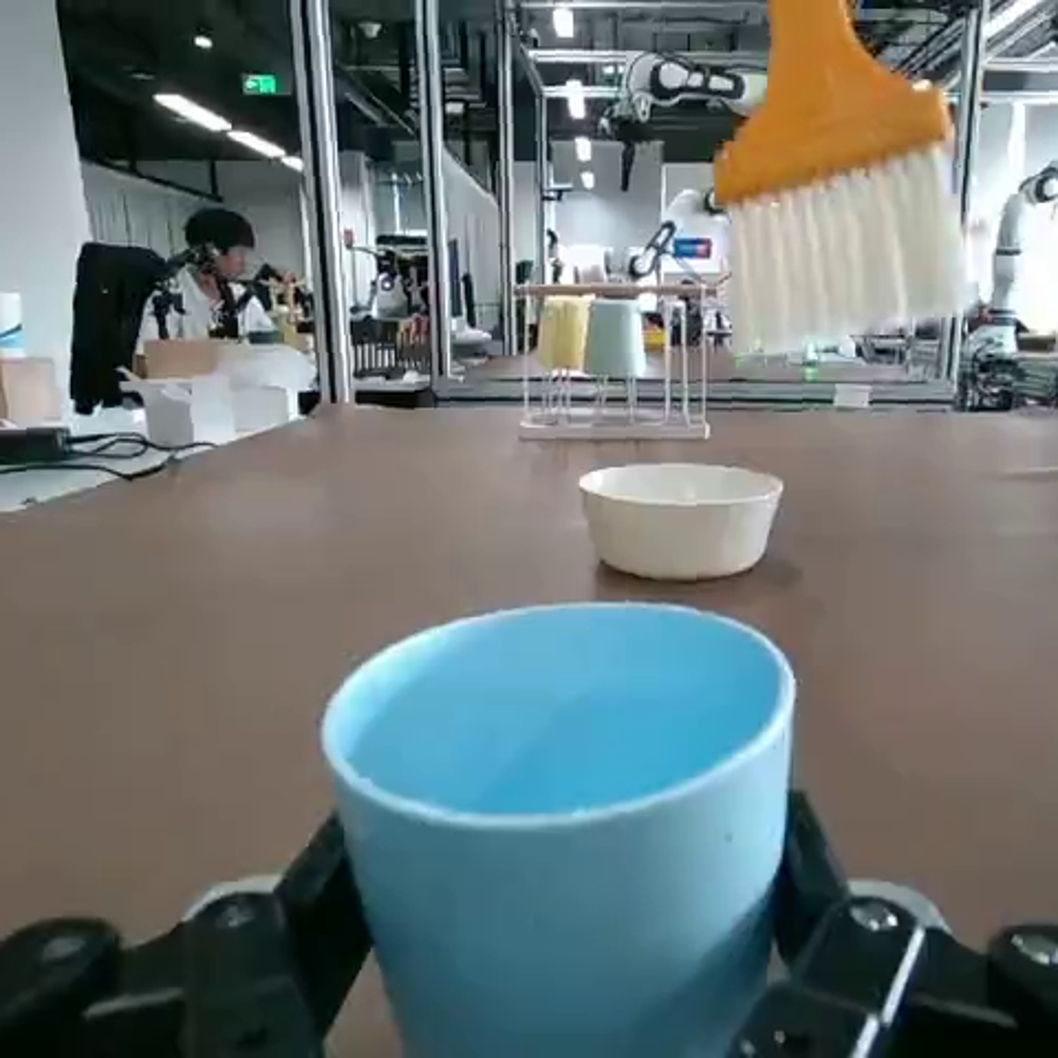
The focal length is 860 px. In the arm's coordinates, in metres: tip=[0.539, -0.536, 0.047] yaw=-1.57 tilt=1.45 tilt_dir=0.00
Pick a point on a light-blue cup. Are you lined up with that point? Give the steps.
Light-blue cup: pixel (560, 776)
Spot straight below the gripper: (590, 1050)
Error right in the image ≈ -0.005 m
Error up in the image ≈ 0.007 m
Image right, in the arm's axes = (cos(yaw), sin(yaw)) = (cos(-1.57), sin(-1.57)) = (0.001, -1.000)
Image up, in the arm's axes = (-sin(yaw), cos(yaw)) = (1.000, 0.001)
Move = error right · image right + error up · image up = -0.005 · (0.001, -1.000) + 0.007 · (1.000, 0.001) = (0.007, 0.005) m
Goal = tip + move = (0.539, -0.536) + (0.007, 0.005) = (0.546, -0.531) m
Length of the move = √(0.007² + 0.005²) = 0.009 m
Lined up (within 0.02 m)? 0.009 < 0.02, so yes
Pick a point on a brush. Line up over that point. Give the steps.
Brush: pixel (834, 181)
Spot straight below the gripper: (590, 1050)
Error right in the image ≈ 0.086 m
Error up in the image ≈ 0.214 m
Image right, in the arm's axes = (cos(yaw), sin(yaw)) = (cos(-1.57), sin(-1.57)) = (0.001, -1.000)
Image up, in the arm's axes = (-sin(yaw), cos(yaw)) = (1.000, 0.001)
Move = error right · image right + error up · image up = 0.086 · (0.001, -1.000) + 0.214 · (1.000, 0.001) = (0.214, -0.086) m
Goal = tip + move = (0.539, -0.536) + (0.214, -0.086) = (0.753, -0.622) m
Length of the move = √(0.214² + (-0.086)²) = 0.231 m
Lined up before the move (within 0.02 m)? 0.231 ≥ 0.02, so no
